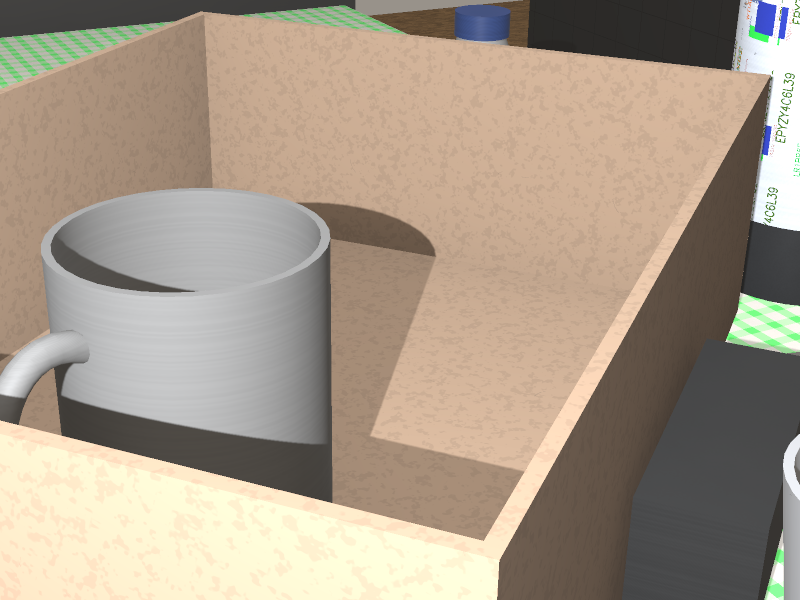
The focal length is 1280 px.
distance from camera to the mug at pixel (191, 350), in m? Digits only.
0.38
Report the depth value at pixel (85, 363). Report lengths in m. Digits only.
0.39
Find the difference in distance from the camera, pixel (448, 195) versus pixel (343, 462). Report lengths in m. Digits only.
0.17
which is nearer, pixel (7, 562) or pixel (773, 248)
pixel (7, 562)
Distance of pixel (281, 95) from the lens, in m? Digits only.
0.68
